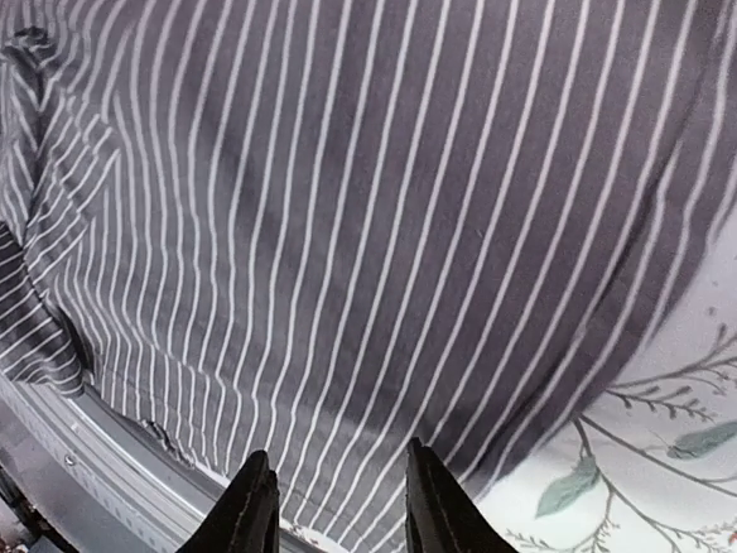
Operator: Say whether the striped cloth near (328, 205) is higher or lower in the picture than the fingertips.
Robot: Higher.
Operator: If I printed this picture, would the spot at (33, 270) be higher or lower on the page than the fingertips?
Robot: Higher.
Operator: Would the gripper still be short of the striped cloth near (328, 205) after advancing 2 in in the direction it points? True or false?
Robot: False.
